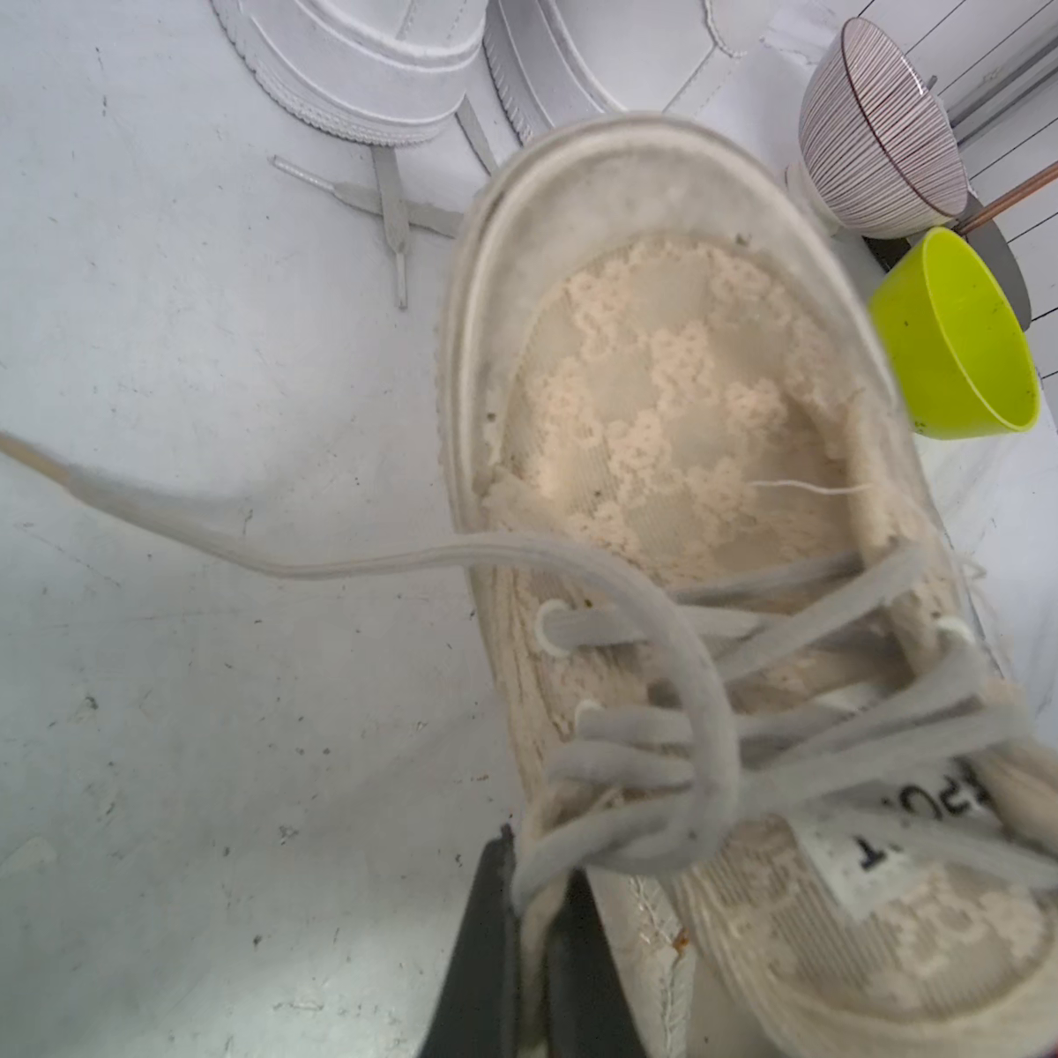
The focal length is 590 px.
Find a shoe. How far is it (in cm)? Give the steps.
Position in the image: (583, 60)
Opposite edges: (491, 71), (732, 71)
Apparent size = 732 − 491 = 241 px
Actual size ≈ 9.0 cm
Depth = focal length × actual size / apparent size = 590 × 9.0 / 241 = 22.0 cm
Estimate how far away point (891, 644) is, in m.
0.098
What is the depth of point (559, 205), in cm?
10.5
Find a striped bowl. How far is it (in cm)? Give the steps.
Position in the image: (876, 141)
Opposite edges: (812, 77), (930, 227)
Apparent size = √((930 − 812)² + (227 − 77)²) = 191 px
Actual size ≈ 9.7 cm
Depth = focal length × actual size / apparent size = 590 × 9.7 / 191 = 30.0 cm
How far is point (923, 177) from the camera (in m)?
0.360
